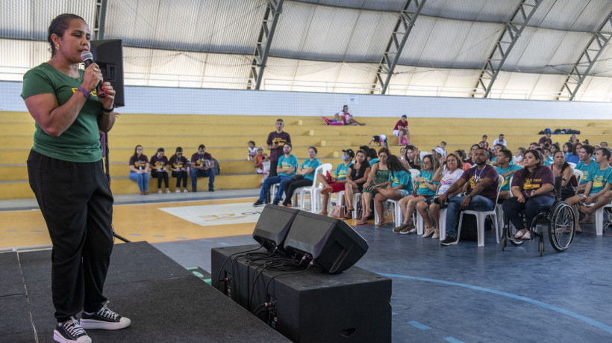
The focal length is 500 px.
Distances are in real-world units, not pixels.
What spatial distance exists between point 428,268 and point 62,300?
9.42 ft

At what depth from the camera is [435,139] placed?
45.7 feet

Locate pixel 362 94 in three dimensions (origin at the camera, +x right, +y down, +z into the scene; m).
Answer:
(1.67, -2.28, 14.78)

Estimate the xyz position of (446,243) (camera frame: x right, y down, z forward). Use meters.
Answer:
(1.42, 0.73, 5.05)

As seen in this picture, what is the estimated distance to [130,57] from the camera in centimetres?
1315

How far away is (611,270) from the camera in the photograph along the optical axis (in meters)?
3.94

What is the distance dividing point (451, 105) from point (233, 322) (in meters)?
14.9

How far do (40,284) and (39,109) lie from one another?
4.88ft

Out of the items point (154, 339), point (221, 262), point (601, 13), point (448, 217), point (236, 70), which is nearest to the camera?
point (154, 339)

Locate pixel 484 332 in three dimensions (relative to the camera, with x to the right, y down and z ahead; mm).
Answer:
(947, 850, 2643)

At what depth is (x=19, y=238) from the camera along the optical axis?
5.36 metres

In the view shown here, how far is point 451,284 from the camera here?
141 inches

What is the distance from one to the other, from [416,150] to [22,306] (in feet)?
22.6

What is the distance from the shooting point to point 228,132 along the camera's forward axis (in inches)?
484

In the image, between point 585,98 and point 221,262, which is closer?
point 221,262

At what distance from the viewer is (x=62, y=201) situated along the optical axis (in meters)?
1.94

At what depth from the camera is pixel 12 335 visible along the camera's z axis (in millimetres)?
2066

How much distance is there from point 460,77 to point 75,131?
1653 centimetres

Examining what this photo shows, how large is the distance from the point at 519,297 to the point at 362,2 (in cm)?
1243

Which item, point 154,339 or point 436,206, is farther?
point 436,206

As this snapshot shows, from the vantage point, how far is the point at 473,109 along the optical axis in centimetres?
1630

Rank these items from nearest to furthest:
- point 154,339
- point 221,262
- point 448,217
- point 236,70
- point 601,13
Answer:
point 154,339, point 221,262, point 448,217, point 236,70, point 601,13
